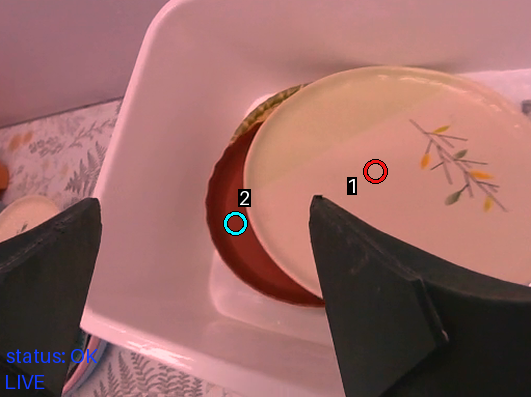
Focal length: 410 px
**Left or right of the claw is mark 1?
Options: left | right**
right

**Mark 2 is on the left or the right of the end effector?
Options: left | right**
right

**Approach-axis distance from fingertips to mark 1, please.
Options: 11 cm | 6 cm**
11 cm

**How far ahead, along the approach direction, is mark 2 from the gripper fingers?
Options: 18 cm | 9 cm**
9 cm

